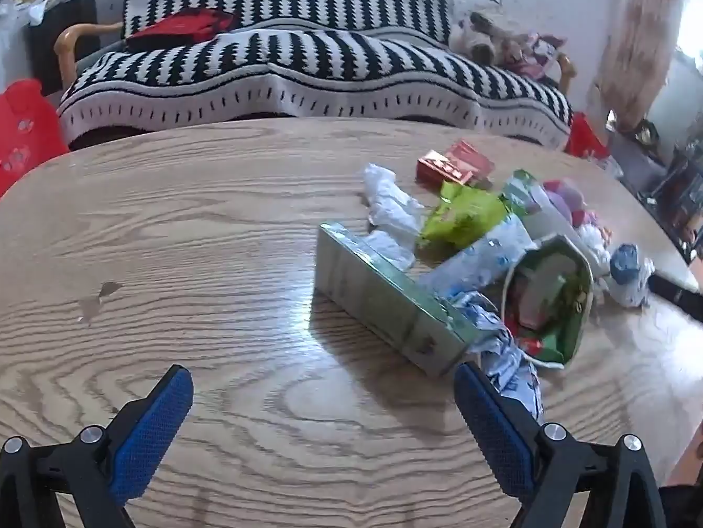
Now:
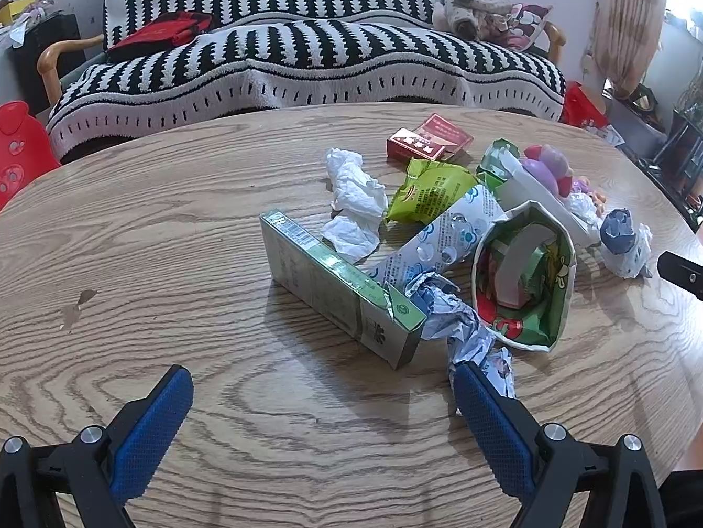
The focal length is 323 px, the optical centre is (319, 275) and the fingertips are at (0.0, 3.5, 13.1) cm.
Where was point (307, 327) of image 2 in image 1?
[350, 336]
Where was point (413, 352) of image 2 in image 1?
[454, 364]
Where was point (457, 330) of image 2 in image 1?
[494, 345]
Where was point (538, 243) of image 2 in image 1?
[561, 271]
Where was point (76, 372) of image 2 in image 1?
[96, 369]
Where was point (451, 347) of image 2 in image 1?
[485, 361]
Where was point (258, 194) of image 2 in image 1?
[294, 201]
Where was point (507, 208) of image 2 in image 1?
[534, 237]
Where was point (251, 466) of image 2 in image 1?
[297, 472]
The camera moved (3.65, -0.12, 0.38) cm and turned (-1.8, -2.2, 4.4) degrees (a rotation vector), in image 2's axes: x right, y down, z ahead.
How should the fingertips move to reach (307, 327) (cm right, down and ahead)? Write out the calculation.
Match in image 1: (350, 336)
Lens distortion: small
Corrected for the turn = (350, 336) rotated by (1.8, 2.2, -4.4) degrees = (367, 323)
Shift in x = 367 - 307 = 60 px
Pixels from centre = 367 - 319 = 48 px
Depth = (focal length · move right - pixels from centre · move ahead) / shift = (323 · 3.65 - 48 · 0.38) / 60 = (1178.95 - 18.24) / 60 = 1160.71 / 60 = 19.3 cm
Right of the camera = (x - centre x) · depth / focal length = (307 - 319) · 19.3 / 323 = -0.7 cm
Down from the camera = (y - centre y) · depth / focal length = (327 - 275) · 19.3 / 323 = 3.1 cm
Offset = (right, down, depth) - fingertips = (-0.7, 3.1, 19.3) - (0.0, 3.5, 13.1) = (-0.7, -0.4, 6.2) cm
Between the fingers? no
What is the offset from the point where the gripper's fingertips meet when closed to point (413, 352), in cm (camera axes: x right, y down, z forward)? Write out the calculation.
Match in image 1: (454, 364)
Lens distortion: too large to triangulate
Depth by eye ≈ 16.0 cm
Right of the camera ≈ 4.9 cm
Down from the camera ≈ 4.0 cm
Offset = (right, down, depth) - fingertips = (4.9, 4.0, 16.0) - (0.0, 3.5, 13.1) = (4.9, 0.5, 2.9) cm
Between the fingers? no
